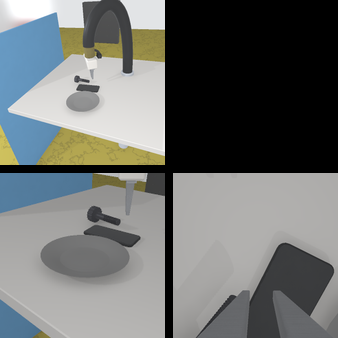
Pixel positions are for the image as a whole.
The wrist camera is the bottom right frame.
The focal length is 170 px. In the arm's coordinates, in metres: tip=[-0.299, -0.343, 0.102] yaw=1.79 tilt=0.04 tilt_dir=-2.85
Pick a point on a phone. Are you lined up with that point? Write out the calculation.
Phone: at (292, 280)
Going straight down, the gripper lands at: (260, 276)
Error right in the image ≈ 0.036 m
Error up in the image ≈ -0.002 m
Image right, in the arm's axes = (cos(yaw), sin(yaw)) = (cos(1.79), sin(1.79)) = (-0.217, 0.976)
Image up, in the arm's axes = (-sin(yaw), cos(yaw)) = (-0.976, -0.217)
Move = error right * image right + error up * image up = 0.036 * (-0.217, 0.976) + (-0.002) * (-0.976, -0.217) = (-0.006, 0.036) m
Target = tip + move = (-0.299, -0.343) + (-0.006, 0.036) = (-0.305, -0.307) m
Distance to move = sqrt((-0.006)^2 + 0.036^2) = 0.036 m
Lined up (within 0.02 m)? 0.036 >= 0.02, so no
